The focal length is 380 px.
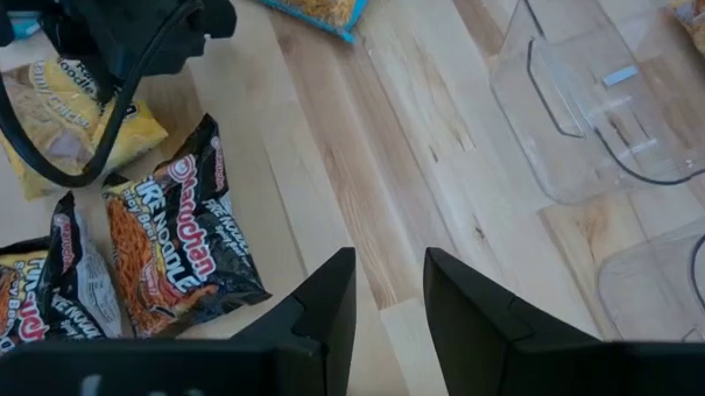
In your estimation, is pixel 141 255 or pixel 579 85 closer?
pixel 141 255

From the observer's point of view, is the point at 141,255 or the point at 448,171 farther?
the point at 448,171

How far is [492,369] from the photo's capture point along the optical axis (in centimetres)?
6.2

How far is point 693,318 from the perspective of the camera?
294 millimetres

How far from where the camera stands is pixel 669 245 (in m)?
0.308

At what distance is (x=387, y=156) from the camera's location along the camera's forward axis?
0.334m

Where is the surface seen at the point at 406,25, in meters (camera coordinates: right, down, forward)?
(0.052, -0.170, 0.367)

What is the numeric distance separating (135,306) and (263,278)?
96 millimetres

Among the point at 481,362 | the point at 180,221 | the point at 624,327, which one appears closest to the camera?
the point at 481,362

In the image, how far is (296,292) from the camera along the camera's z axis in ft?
0.246

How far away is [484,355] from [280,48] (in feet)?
1.173

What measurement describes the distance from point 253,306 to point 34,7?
9.87 inches

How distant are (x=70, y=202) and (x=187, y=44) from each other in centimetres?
14.2

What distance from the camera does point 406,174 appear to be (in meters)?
0.329

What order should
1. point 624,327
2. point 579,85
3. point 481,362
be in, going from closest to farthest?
point 481,362
point 624,327
point 579,85

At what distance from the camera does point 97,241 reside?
12.53 inches

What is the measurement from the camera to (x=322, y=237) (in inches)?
12.49

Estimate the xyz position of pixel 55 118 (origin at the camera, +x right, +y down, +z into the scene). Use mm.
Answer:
(-254, -68, 317)

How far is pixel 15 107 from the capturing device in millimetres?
311

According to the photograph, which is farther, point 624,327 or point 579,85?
point 579,85

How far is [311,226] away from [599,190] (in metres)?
0.250

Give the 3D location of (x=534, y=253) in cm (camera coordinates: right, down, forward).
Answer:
(15.1, 4.6, 31.0)

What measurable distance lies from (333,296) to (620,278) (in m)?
0.323
